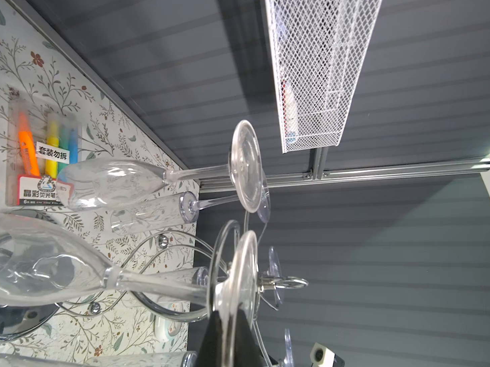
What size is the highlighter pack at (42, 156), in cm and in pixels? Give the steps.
Physical span: about 15.2 cm
Opposite edges: (40, 205), (46, 103)
Span in the image = sqrt((46 - 40)^2 + (205 - 103)^2) = 102 px
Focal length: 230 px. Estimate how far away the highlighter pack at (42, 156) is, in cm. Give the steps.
Distance = focal length * physical span / span in the image = 230 * 15.2 / 102 = 34.3 cm
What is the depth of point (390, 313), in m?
0.656
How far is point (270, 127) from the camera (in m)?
0.608
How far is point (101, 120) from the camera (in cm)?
45.3
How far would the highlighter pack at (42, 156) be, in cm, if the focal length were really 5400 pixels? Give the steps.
Distance = focal length * physical span / span in the image = 5400 * 15.2 / 102 = 804.7 cm
